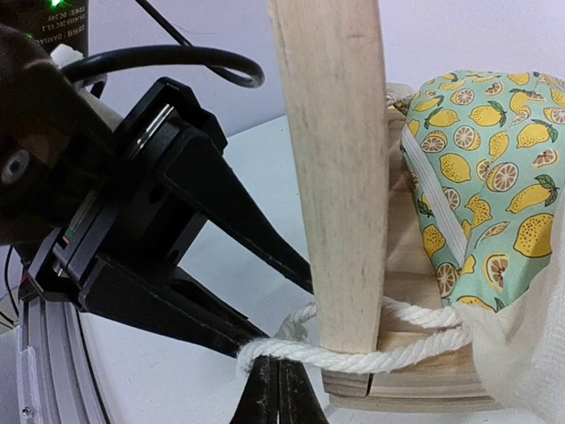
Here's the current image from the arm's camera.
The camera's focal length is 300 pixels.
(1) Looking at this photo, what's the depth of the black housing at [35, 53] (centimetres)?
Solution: Roughly 3.3 cm.
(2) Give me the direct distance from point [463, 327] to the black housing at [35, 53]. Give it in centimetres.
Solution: Roughly 12.5 cm.
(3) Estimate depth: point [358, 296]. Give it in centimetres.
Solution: Roughly 6.5 cm.
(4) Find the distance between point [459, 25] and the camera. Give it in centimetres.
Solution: Roughly 45.1 cm.
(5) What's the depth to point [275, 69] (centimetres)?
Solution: Roughly 75.0 cm.
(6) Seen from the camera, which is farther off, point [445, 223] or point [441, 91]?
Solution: Point [441, 91].
